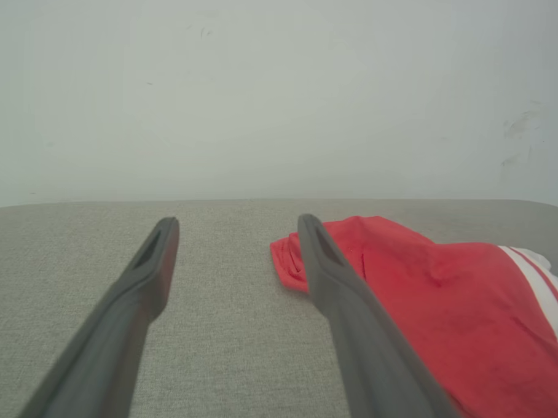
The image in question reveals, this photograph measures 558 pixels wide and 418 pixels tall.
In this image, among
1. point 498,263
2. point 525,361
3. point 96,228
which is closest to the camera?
point 525,361

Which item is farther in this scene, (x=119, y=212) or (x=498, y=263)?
(x=119, y=212)

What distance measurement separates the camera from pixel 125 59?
1.684 feet

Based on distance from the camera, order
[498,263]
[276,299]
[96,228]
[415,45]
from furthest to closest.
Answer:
[415,45]
[96,228]
[276,299]
[498,263]

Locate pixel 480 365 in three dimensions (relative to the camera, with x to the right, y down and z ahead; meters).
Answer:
(0.131, 0.102, 0.203)

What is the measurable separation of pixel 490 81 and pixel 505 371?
2.273 ft

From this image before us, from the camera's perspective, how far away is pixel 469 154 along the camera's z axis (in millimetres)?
754

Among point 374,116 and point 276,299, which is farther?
point 374,116

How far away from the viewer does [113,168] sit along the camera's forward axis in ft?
1.968

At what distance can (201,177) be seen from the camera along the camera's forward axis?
0.646m

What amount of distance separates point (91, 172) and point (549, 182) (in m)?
1.154

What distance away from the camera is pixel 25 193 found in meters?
0.588

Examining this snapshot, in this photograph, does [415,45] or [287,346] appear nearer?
[287,346]

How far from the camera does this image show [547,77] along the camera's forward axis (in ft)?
2.291

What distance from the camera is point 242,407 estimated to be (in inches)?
8.22

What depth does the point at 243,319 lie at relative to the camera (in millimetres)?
270

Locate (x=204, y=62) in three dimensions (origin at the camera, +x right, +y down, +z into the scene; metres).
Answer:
(-0.140, -0.274, 0.543)

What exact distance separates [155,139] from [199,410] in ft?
1.700

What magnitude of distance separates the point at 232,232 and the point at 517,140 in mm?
768

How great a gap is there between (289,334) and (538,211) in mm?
576

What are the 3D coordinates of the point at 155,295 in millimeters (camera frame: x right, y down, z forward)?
(-32, 23, 76)

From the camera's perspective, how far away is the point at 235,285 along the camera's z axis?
0.306 m

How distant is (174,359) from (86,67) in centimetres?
53.9
